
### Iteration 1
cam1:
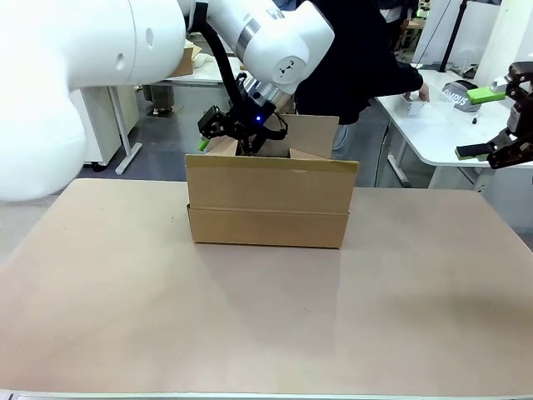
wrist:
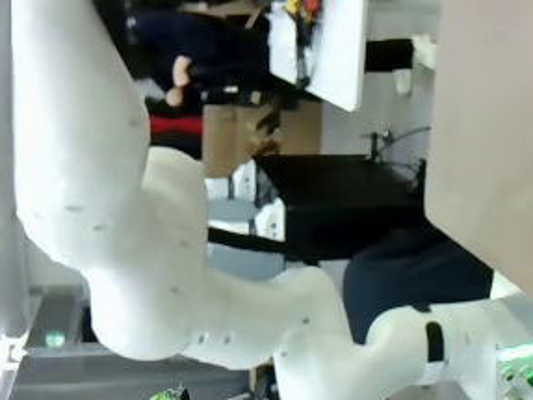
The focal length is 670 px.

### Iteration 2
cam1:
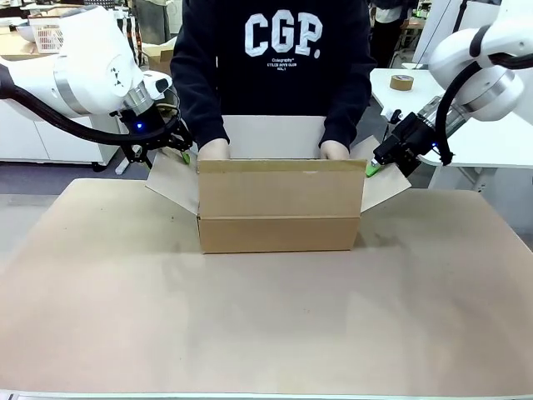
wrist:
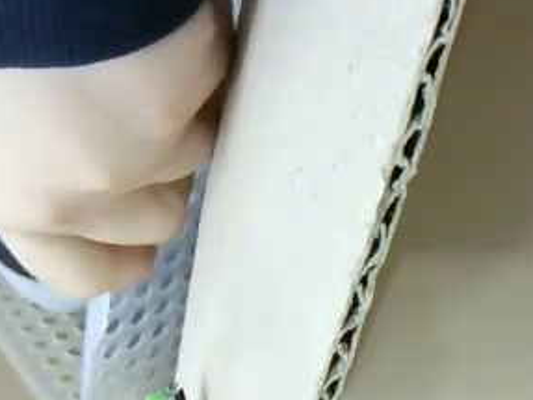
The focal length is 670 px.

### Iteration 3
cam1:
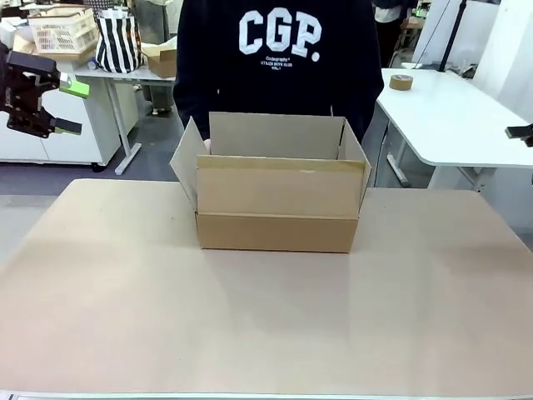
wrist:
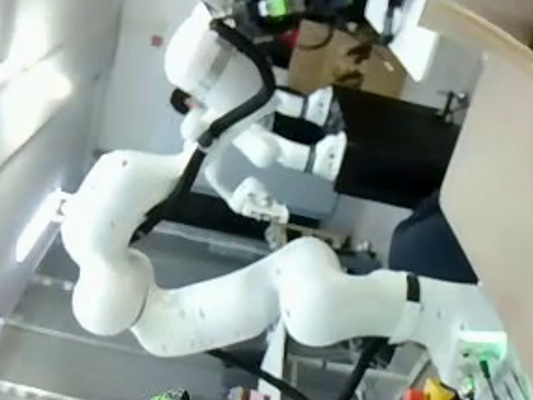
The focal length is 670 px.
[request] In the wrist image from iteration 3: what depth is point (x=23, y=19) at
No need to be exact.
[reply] Approximately 4.0 m.
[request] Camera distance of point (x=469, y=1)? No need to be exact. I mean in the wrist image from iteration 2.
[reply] Approximately 0.2 m.
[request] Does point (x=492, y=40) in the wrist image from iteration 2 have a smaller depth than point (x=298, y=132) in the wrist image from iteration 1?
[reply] Yes.
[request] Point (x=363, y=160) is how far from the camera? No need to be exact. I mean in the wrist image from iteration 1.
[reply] Approximately 3.4 m.
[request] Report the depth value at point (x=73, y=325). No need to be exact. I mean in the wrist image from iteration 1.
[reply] Approximately 5.7 m.
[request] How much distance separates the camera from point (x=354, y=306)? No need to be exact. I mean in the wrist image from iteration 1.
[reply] Approximately 2.3 m.
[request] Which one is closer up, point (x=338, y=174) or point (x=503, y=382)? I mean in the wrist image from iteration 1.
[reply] Point (x=503, y=382).
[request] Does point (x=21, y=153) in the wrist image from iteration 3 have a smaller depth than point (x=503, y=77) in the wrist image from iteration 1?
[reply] No.
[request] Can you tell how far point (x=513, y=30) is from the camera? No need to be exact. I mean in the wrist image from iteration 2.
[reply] Approximately 0.2 m.
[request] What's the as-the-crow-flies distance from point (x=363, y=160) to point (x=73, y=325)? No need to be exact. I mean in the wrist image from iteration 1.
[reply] Approximately 3.4 m.
